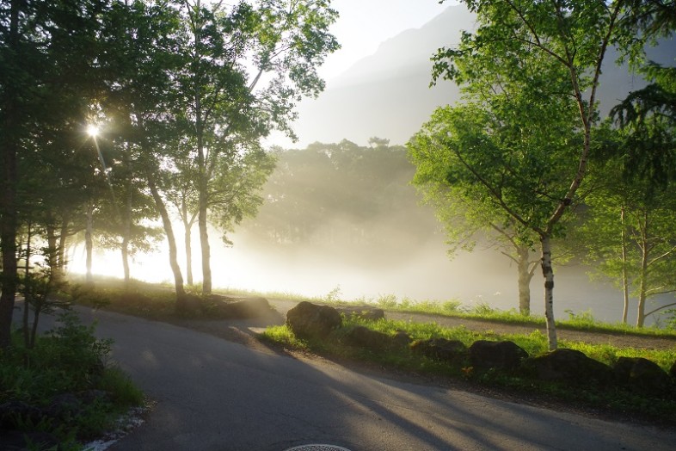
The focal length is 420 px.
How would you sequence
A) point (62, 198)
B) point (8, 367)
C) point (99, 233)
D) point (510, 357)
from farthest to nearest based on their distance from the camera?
point (99, 233) > point (62, 198) > point (510, 357) > point (8, 367)

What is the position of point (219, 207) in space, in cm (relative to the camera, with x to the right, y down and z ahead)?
(-715, -107, 2514)

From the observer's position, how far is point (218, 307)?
661 inches

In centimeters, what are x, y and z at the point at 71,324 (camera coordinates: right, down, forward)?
(-569, 210, 888)

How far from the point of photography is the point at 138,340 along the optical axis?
12867 mm

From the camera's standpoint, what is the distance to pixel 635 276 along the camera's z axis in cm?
2394

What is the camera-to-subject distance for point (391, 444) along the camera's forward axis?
6.45m

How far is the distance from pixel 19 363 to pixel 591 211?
23.7 meters

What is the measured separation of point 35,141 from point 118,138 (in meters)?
2.54

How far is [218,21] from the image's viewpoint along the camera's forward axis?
18.8 meters

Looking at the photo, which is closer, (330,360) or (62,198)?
(330,360)

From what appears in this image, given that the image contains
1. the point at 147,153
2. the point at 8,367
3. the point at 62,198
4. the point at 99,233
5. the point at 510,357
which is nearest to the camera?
the point at 8,367

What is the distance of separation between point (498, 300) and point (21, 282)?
132 ft

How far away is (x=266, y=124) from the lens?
21.9 metres

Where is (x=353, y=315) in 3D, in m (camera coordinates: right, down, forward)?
(0.60, 3.40, 15.72)

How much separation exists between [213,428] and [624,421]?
7349mm

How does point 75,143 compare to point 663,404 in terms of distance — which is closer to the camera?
point 663,404

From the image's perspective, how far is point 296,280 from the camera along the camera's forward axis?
6050 centimetres

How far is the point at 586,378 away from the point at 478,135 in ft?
19.8

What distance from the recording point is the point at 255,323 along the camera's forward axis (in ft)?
52.9

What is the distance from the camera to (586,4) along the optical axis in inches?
358

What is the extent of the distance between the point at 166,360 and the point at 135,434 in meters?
4.30

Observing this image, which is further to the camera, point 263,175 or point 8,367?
point 263,175
